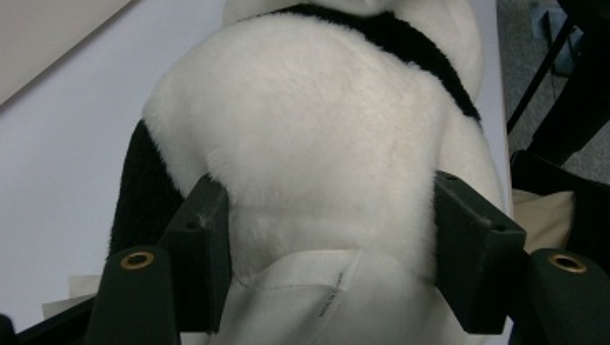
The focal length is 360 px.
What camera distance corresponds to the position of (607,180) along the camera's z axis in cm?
101.5

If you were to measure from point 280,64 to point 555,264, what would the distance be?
0.085m

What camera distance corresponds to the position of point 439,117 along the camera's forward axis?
0.331 ft

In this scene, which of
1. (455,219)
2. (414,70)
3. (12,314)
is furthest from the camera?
(12,314)

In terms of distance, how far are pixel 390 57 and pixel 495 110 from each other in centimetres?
19.2

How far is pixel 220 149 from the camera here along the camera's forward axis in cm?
8.7

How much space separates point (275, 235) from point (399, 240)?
1.13 inches

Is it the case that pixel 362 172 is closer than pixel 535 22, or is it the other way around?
pixel 362 172

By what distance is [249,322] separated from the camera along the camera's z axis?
0.079m

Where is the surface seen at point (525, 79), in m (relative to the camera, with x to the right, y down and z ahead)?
(0.708, -0.300, 1.171)

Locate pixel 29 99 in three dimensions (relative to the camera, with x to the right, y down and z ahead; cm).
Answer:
(-19.4, -5.2, 24.6)

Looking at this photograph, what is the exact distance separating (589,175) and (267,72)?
3.976 feet

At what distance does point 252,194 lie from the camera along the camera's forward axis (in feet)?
0.275

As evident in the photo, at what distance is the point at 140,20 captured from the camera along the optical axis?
28.4cm

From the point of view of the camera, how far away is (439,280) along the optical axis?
8.7cm

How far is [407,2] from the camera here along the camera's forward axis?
0.147m

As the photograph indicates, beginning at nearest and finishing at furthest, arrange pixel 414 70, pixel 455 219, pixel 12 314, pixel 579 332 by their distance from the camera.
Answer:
pixel 579 332 → pixel 455 219 → pixel 414 70 → pixel 12 314

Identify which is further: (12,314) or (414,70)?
(12,314)

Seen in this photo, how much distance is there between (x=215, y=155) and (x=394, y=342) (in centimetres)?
6.2

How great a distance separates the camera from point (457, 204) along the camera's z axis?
3.14 inches

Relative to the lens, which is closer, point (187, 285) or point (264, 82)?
point (187, 285)

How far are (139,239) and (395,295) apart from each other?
74mm

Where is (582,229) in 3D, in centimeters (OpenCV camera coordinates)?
(25.9, 5.3, 34.3)
